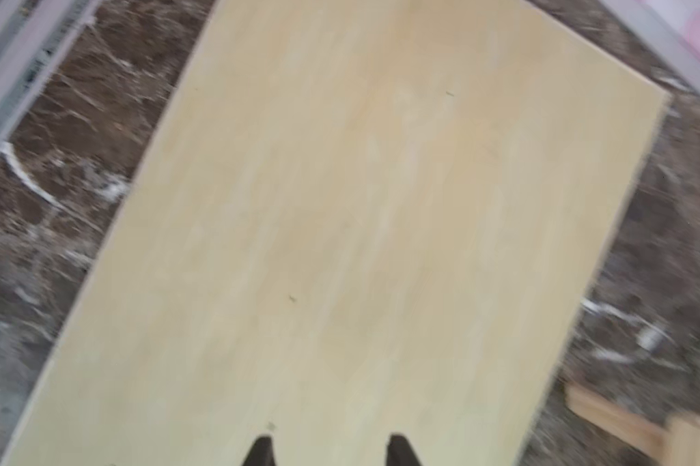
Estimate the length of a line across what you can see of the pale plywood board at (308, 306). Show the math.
Real span ≈ 30.1 cm
Edge pixels: (117, 217), (534, 411)
Span in the image = sqrt((534 - 117)^2 + (411 - 217)^2) = 460 px
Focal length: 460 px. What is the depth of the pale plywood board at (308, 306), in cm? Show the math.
Depth = focal length * real span / span in the image = 460 * 30.1 / 460 = 30.1 cm
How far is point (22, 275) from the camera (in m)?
0.27
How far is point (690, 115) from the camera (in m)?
0.34
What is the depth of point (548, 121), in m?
0.31
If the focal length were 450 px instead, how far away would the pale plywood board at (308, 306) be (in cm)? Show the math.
Depth = focal length * real span / span in the image = 450 * 30.1 / 460 = 29.4 cm
